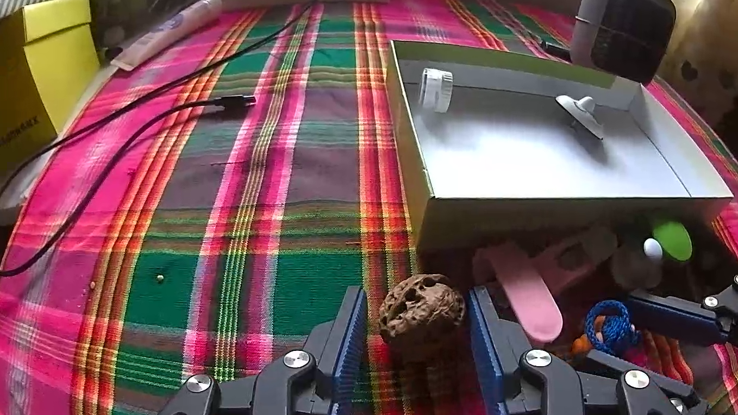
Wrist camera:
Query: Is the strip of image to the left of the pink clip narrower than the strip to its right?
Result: No.
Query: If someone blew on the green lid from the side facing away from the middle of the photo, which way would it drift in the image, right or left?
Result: Left.
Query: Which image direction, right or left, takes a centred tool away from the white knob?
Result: Left.
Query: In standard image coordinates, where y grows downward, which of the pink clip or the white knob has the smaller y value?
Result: The white knob.
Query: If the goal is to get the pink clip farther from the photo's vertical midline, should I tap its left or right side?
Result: Left.
